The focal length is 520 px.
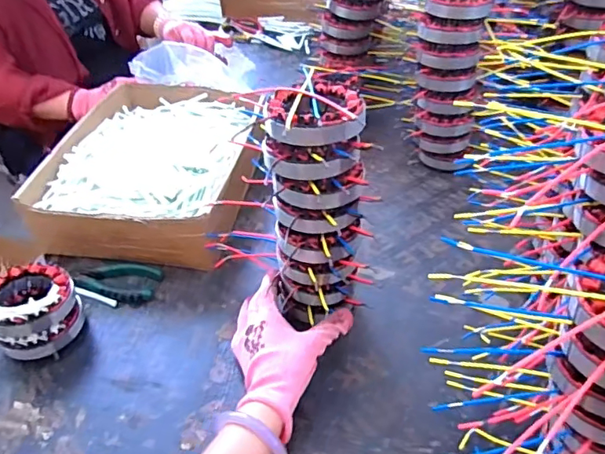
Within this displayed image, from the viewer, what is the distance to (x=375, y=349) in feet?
1.87

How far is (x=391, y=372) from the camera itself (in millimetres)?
546

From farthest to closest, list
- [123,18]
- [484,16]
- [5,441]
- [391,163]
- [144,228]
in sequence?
[123,18]
[391,163]
[484,16]
[144,228]
[5,441]

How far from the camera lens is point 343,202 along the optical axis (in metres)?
0.49

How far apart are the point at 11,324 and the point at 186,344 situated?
0.17 meters

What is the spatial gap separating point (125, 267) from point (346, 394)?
1.046ft

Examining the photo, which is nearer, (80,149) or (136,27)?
(80,149)

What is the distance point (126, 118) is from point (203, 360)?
41.6 centimetres

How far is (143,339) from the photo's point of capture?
1.923 ft

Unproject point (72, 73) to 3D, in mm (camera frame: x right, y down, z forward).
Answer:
(-438, -293, 1028)

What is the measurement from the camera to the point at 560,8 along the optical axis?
0.80 meters

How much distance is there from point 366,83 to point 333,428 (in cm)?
56.4

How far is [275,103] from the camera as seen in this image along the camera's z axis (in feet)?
1.53

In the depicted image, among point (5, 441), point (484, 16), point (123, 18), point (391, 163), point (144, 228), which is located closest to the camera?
point (5, 441)

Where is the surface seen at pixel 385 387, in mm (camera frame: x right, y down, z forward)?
(85, 164, 533)

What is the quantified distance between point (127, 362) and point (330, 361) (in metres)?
0.21

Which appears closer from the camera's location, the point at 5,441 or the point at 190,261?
the point at 5,441

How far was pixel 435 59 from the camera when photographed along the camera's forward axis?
28.31 inches

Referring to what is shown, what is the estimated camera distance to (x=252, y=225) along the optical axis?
728 millimetres

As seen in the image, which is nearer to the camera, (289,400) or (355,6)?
(289,400)

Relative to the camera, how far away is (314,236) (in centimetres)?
51.9

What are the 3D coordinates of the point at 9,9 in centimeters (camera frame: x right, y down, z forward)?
(-51.1, -38.0, 94.5)

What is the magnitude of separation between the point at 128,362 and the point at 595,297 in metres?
0.45
